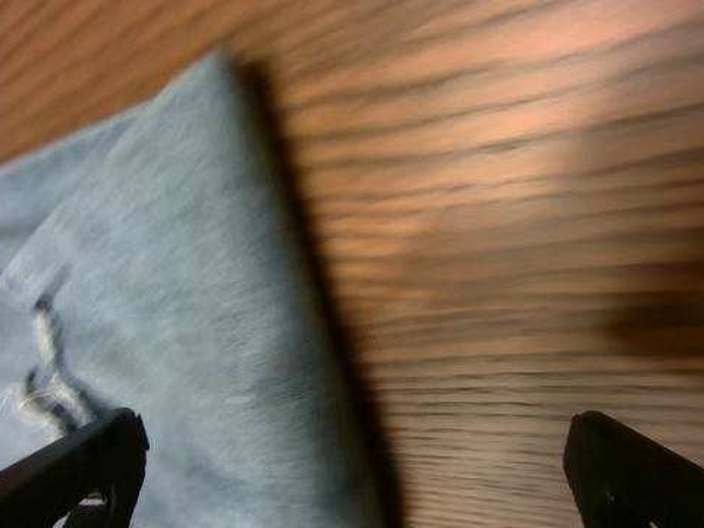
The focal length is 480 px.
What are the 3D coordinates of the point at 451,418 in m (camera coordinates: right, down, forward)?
(0.029, 0.045, 0.138)

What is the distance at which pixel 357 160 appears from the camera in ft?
0.43

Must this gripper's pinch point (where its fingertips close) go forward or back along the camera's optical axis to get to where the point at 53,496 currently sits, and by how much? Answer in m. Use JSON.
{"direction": "back", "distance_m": 0.027}

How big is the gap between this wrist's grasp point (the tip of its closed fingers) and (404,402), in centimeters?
5.2

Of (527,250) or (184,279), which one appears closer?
(527,250)

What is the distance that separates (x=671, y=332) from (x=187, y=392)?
14.8cm

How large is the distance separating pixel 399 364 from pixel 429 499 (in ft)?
0.15

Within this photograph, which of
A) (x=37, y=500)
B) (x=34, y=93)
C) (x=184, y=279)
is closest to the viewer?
(x=37, y=500)

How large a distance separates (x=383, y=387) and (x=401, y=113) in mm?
80

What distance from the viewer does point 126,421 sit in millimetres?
89

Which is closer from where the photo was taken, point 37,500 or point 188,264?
point 37,500

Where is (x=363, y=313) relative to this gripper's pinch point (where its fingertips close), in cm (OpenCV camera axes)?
(0.3, -2.0, 4.8)

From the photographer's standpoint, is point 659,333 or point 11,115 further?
point 11,115

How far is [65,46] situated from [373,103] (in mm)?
127

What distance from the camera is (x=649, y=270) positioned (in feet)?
0.34

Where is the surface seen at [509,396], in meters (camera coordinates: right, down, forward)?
(0.042, 0.036, 0.127)

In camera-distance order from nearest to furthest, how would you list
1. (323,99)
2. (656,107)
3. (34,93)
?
(656,107)
(323,99)
(34,93)

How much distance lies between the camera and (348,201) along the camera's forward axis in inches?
5.34

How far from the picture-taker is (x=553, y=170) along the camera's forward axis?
4.28 inches

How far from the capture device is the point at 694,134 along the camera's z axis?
95 millimetres

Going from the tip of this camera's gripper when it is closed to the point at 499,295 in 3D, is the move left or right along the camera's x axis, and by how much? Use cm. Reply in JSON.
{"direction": "right", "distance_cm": 3.7}

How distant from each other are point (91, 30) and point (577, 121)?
0.16 m

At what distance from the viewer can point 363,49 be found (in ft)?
0.40

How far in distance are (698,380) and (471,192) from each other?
67mm

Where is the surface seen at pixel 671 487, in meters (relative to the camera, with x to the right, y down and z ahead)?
(0.044, 0.031, 0.065)

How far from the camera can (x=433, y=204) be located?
0.12 m

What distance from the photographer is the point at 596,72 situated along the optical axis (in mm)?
100
